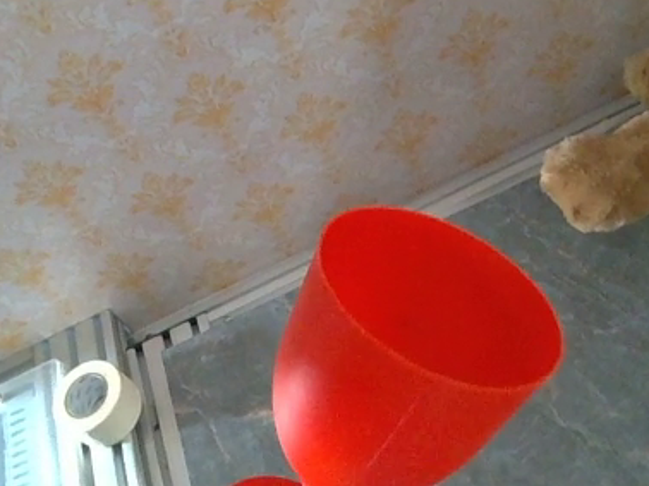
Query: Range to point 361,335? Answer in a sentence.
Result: In this image, the depth of point 361,335 is roughly 18.4 centimeters.
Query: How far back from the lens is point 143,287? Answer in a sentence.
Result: Point 143,287 has a depth from the camera of 63.4 centimeters.
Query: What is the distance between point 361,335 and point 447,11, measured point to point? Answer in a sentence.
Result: The actual distance between point 361,335 and point 447,11 is close to 42.1 centimeters.
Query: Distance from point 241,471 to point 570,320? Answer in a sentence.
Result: The real-world distance between point 570,320 and point 241,471 is approximately 26.8 centimeters.
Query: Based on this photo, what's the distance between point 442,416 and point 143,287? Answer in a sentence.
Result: Going straight from point 442,416 to point 143,287 covers 49.5 centimeters.
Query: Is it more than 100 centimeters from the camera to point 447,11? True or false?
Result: False.
